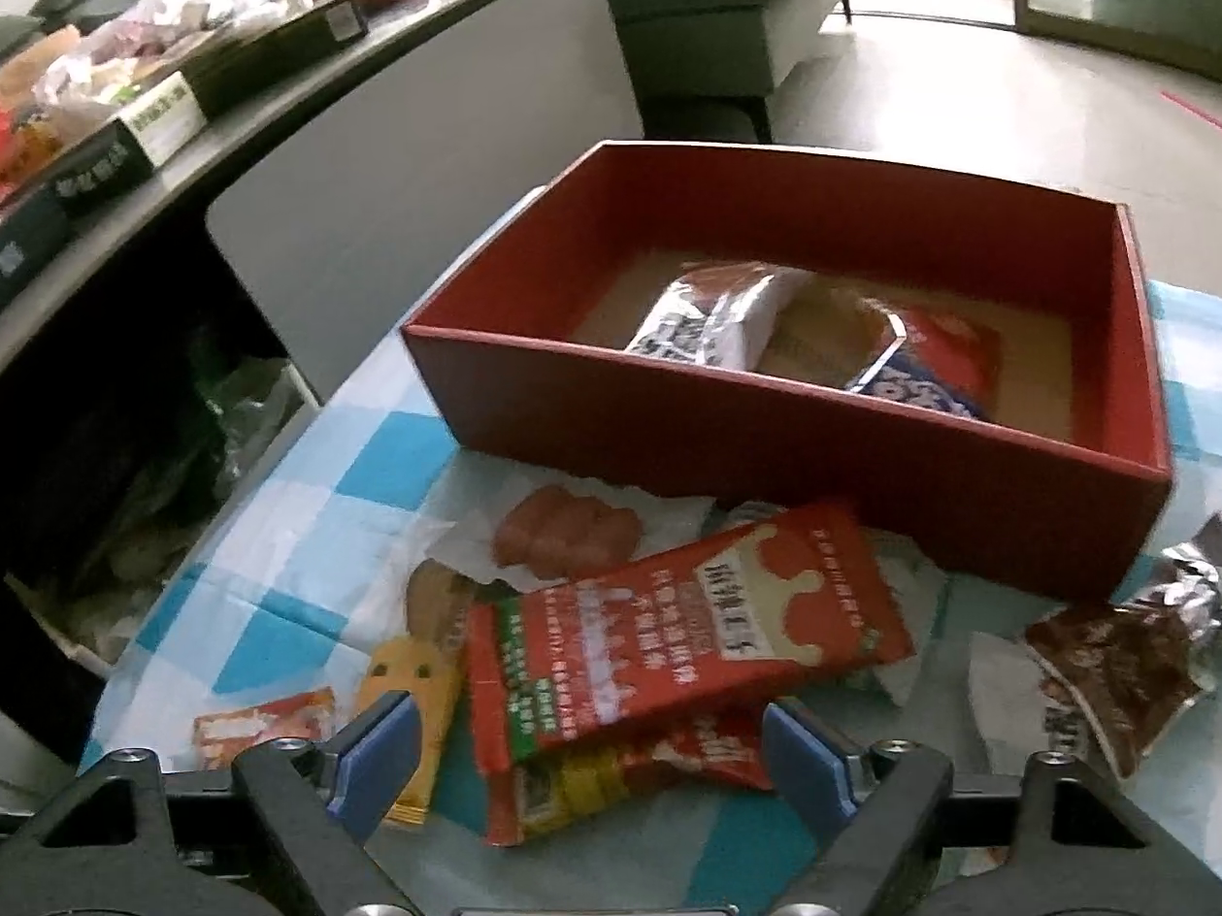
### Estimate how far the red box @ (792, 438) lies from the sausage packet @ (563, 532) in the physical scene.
9.1 cm

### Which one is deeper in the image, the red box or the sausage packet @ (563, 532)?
The sausage packet

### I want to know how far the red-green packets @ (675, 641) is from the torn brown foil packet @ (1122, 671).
14.9 cm

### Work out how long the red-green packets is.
13.4 cm

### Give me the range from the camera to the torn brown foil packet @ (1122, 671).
18.5 cm

